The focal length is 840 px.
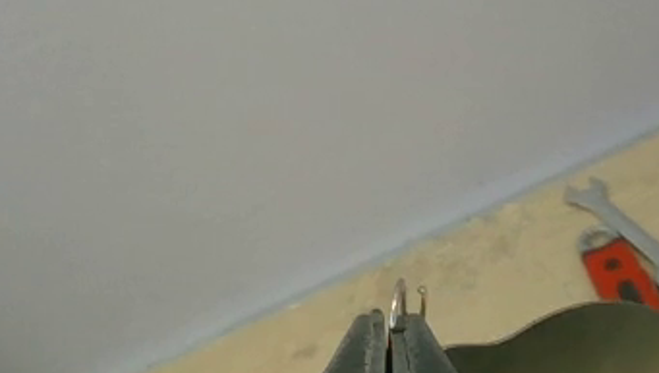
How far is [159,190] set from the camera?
2.363 feet

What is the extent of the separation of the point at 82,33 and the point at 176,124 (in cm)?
10.1

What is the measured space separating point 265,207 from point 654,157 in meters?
0.330

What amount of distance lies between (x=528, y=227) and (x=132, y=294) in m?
0.352

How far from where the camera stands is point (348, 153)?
2.359 ft

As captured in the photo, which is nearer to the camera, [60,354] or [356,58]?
[356,58]

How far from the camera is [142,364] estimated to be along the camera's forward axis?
2.564 ft

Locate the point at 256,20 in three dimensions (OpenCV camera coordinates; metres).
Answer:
(-0.056, -0.130, 0.661)

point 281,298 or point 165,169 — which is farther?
point 281,298

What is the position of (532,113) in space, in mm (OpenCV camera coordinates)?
(177, -64, 715)

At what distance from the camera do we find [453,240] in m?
0.708

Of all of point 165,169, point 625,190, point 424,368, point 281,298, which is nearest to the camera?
point 424,368

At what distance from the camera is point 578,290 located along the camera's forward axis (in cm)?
58.4

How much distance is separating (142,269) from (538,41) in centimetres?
39.4

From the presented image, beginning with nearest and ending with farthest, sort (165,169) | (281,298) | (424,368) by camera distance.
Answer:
1. (424,368)
2. (165,169)
3. (281,298)

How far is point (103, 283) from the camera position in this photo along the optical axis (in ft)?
2.478

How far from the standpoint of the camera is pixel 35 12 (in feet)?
2.124

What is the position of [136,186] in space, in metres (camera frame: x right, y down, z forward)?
(-0.159, 0.000, 0.717)

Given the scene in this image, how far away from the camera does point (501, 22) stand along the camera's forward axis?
67.7cm

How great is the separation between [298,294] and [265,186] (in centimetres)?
10.6

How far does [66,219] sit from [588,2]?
1.547ft

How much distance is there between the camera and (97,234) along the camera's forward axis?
73.4cm
